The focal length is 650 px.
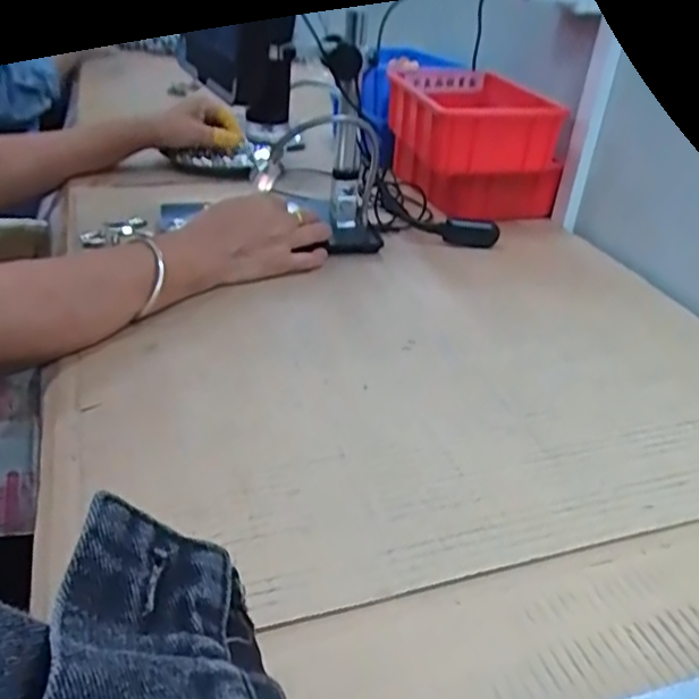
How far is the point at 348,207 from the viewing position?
2.042 feet

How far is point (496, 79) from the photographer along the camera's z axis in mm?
754

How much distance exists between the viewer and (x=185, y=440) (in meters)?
0.37

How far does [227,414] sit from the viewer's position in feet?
1.26

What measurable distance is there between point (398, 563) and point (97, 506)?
17.5cm

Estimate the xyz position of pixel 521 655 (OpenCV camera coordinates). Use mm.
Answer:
(74, 132, 282)

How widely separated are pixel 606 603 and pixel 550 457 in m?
0.10

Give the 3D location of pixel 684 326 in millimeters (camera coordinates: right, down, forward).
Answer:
(270, -19, 528)

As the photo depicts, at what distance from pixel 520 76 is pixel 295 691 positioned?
725 millimetres

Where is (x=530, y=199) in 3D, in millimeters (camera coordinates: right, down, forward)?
(191, -159, 692)

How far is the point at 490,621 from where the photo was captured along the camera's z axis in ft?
0.97

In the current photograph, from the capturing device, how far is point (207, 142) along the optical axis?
791mm

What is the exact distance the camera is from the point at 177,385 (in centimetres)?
41.1

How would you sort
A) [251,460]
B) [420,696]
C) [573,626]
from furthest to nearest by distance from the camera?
[251,460] → [573,626] → [420,696]

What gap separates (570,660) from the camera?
28.2cm

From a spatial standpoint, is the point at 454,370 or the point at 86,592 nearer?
the point at 86,592

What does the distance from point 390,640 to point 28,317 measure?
295 millimetres

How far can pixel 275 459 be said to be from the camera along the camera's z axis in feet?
1.20

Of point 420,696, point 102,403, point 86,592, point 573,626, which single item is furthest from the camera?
point 102,403

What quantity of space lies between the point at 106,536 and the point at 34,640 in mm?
30

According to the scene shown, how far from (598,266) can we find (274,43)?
348mm

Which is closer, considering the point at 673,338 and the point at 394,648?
the point at 394,648

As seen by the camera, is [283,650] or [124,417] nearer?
[283,650]
